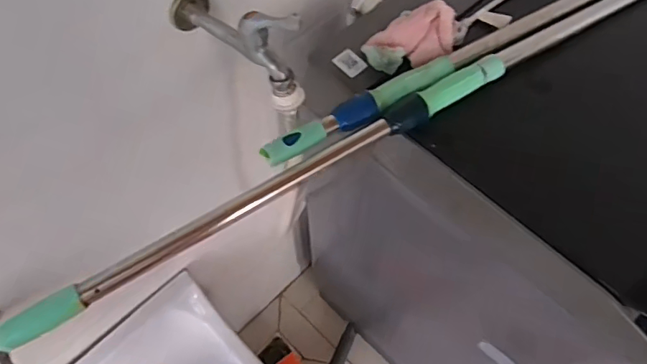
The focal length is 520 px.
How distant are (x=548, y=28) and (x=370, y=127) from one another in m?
0.281

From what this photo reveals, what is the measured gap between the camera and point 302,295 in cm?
139.6

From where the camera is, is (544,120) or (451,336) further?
(451,336)

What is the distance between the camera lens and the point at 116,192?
762mm

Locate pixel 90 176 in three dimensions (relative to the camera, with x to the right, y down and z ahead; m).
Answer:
(-0.321, -0.009, 0.734)

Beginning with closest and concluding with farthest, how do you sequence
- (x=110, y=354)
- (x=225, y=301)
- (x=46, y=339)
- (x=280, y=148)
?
(x=280, y=148), (x=46, y=339), (x=110, y=354), (x=225, y=301)

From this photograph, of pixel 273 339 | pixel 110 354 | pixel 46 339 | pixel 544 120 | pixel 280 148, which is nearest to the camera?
pixel 280 148

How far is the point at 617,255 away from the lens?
53.7cm

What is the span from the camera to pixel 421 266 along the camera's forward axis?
134.0 cm

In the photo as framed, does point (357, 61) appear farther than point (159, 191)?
No

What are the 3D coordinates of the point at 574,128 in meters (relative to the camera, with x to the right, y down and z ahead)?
(0.303, -0.064, 0.603)

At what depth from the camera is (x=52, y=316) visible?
0.478m

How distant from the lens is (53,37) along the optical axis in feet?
2.067

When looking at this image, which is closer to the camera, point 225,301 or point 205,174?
point 205,174

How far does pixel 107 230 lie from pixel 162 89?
22.4 centimetres

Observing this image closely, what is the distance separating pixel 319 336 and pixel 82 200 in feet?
2.543

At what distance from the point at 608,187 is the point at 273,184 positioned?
38.1 centimetres

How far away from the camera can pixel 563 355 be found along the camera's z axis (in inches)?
46.37

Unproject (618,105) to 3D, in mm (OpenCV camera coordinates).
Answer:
(363, -94, 610)

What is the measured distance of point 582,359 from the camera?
45.64 inches

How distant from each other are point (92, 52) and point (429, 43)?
0.427 meters

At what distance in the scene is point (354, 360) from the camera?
129.2 cm

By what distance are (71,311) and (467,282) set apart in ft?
3.306
